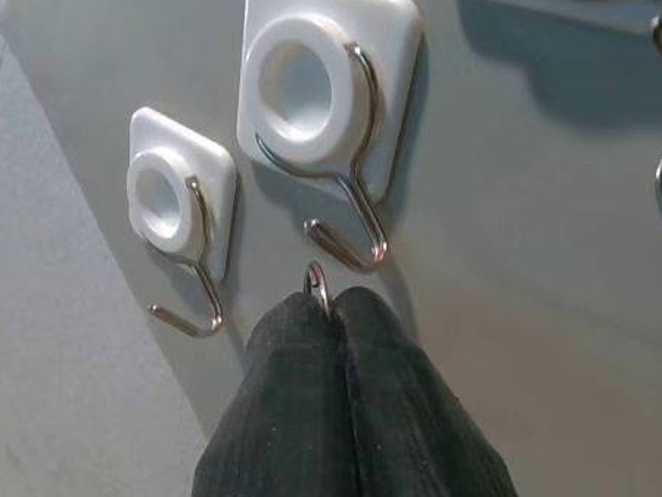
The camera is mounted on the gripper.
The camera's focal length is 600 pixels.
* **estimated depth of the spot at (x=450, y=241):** 117 mm.
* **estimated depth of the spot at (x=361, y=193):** 122 mm.
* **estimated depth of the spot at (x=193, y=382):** 193 mm.
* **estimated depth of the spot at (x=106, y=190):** 192 mm.
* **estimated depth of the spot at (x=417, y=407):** 66 mm.
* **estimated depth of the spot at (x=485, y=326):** 116 mm.
